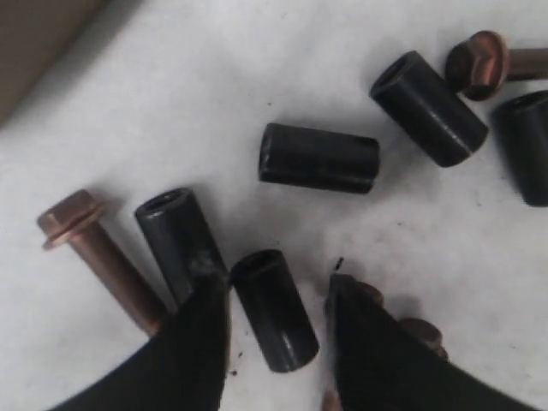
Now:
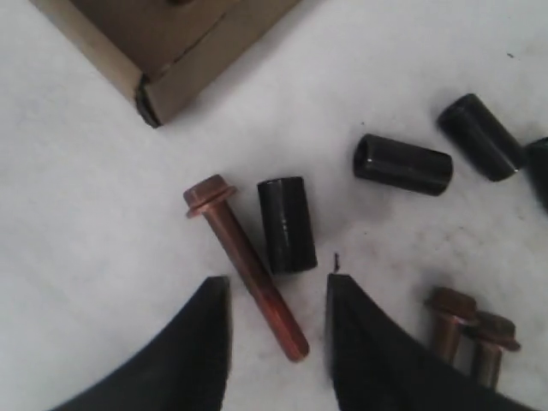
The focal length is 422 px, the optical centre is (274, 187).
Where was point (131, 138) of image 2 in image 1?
out of view
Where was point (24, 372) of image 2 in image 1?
out of view
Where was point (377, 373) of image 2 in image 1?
on the gripper
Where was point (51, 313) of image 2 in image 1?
out of view
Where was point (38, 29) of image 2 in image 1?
out of view
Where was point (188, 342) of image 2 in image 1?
on the gripper
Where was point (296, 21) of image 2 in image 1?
out of view
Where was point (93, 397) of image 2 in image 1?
on the gripper
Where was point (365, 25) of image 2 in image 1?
out of view
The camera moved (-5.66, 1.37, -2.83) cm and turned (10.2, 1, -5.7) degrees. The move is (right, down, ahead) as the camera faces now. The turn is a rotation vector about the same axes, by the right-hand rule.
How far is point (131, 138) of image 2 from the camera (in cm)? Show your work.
Match in image 1: out of view, so can't triangulate
Depth ≈ 14.5 cm
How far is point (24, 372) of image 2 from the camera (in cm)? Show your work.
Match in image 1: out of view, so can't triangulate
Depth ≈ 13.7 cm
